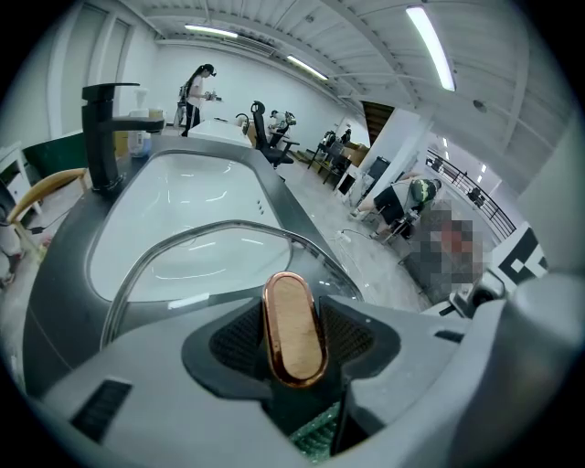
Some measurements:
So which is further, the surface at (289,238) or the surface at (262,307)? the surface at (289,238)
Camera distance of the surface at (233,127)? 6.5 feet
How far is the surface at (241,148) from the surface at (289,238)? 1.7 feet
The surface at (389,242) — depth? 8.9 feet
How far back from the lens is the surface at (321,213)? 7.3 feet
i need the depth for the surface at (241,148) 1.7 feet
